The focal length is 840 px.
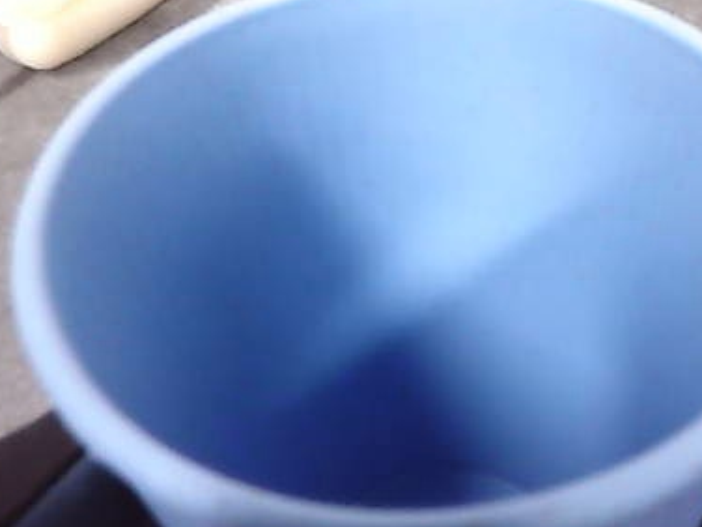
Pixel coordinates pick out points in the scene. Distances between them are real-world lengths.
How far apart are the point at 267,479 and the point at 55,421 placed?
0.97 inches

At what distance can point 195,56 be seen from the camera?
107 mm

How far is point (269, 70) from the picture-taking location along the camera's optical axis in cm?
11.3

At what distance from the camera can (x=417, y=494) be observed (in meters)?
0.166

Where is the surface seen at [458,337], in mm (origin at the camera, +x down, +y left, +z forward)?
(13, -18, 145)

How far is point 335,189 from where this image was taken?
128 millimetres

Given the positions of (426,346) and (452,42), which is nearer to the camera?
(452,42)

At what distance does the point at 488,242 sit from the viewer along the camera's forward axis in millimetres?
133

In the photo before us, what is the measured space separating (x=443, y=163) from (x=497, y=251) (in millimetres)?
18

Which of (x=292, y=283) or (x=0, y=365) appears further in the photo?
(x=0, y=365)

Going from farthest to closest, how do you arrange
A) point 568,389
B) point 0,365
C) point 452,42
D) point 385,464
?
1. point 0,365
2. point 385,464
3. point 568,389
4. point 452,42

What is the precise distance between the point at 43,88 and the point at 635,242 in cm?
21.8

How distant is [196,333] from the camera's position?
0.380 ft

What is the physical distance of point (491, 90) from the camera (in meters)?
0.117

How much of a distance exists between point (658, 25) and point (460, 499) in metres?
0.102

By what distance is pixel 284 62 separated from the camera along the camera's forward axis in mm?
114

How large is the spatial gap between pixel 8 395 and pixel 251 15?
0.130 metres

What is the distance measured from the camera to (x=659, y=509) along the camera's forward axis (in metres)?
0.065

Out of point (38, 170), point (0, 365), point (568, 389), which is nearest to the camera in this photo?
point (38, 170)

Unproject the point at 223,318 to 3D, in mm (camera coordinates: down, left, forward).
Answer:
(8, 18, 121)

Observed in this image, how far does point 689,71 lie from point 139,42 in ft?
0.738

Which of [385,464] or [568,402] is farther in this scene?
[385,464]

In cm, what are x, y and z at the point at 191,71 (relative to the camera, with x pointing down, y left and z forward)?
(-2.4, 2.0, 10.7)
